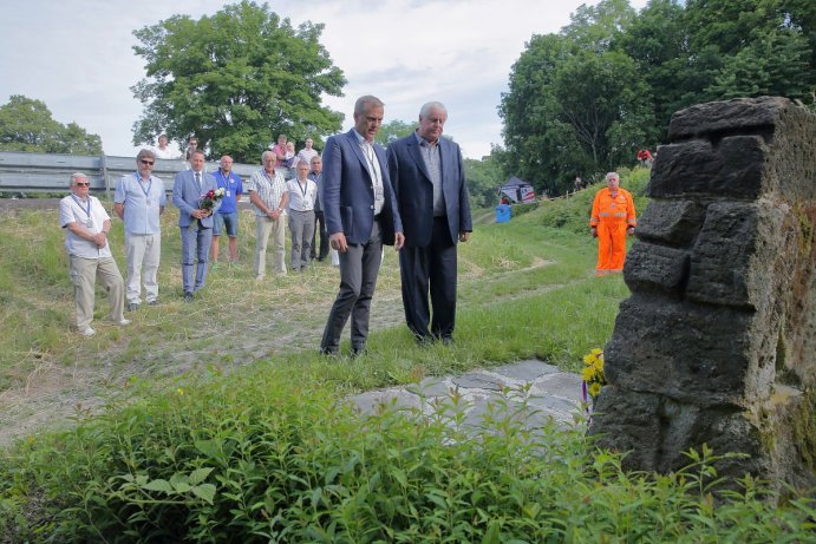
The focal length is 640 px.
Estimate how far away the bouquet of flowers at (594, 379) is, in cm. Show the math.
Edge pixels: (592, 349), (594, 403)
Real span ≈ 31.4 cm
Span in pixels = sqrt((594 - 592)^2 + (403 - 349)^2) = 54 px
Distance from the camera = focal length * real span / span in pixels = 640 * 31.4 / 54 = 372.1 cm
